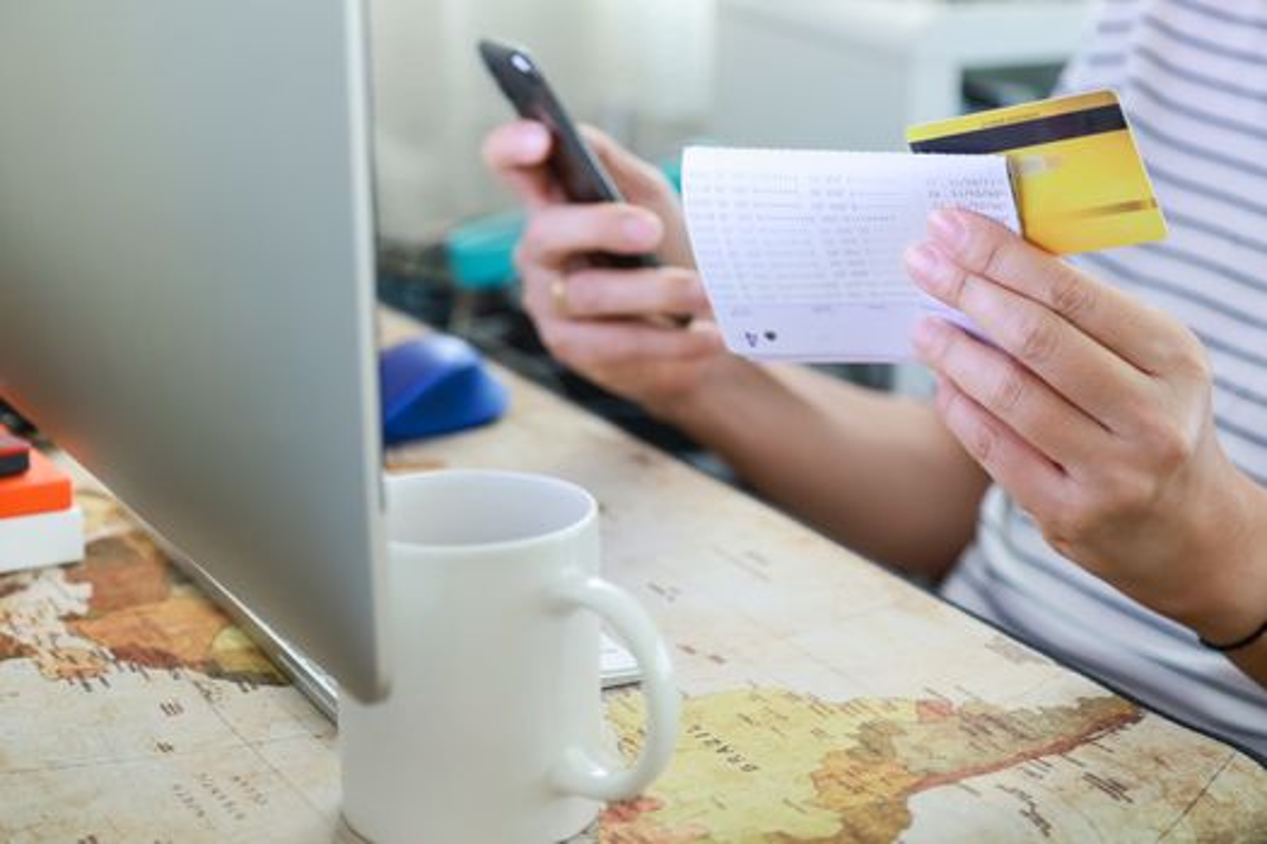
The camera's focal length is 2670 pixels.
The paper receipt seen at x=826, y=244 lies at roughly 969 mm from the camera.
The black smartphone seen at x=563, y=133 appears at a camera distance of 1162 mm.
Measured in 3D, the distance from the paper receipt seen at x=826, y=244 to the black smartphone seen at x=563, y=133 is 226 mm.
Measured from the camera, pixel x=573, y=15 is 1678 mm away.
